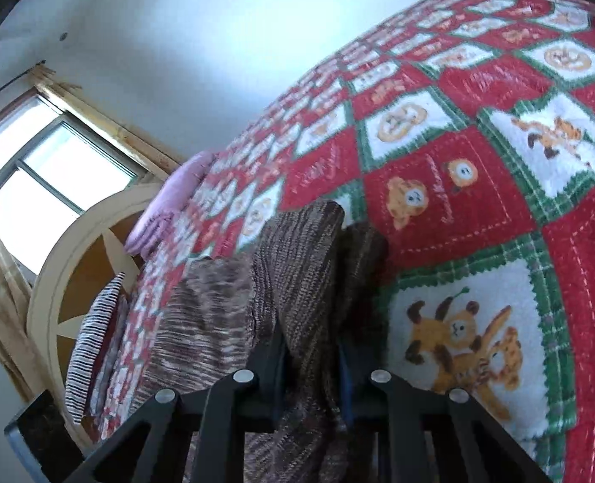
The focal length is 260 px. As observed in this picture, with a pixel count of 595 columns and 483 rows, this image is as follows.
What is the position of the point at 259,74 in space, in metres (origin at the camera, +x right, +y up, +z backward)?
(-0.294, 1.259, -1.643)

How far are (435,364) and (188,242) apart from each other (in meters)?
0.550

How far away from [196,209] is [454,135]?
0.732 metres

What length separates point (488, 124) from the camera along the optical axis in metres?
0.118

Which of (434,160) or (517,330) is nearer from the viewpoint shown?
(517,330)

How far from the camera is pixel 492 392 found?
5.9 centimetres

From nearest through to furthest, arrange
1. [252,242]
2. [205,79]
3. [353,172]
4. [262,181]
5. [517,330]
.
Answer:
[517,330] → [353,172] → [252,242] → [262,181] → [205,79]

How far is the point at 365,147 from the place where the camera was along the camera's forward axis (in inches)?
8.11

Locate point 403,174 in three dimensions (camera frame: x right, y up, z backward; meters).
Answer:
(0.069, 0.045, -0.157)

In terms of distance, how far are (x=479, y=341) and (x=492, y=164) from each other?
95 millimetres

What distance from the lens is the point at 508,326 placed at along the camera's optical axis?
0.225 ft

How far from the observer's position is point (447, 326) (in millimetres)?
90

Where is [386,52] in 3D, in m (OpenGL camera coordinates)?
(0.155, 0.350, -0.361)

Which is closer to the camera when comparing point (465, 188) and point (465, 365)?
point (465, 365)

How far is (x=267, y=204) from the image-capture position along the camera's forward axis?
0.299 metres

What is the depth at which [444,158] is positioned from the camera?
0.136 meters

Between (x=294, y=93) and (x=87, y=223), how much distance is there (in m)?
1.275

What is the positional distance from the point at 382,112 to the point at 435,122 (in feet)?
0.237

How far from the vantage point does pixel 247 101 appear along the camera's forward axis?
5.915ft

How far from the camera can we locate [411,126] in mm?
176

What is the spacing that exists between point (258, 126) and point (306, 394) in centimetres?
86.4

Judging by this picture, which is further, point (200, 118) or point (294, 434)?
point (200, 118)

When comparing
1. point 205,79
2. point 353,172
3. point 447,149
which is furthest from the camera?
point 205,79
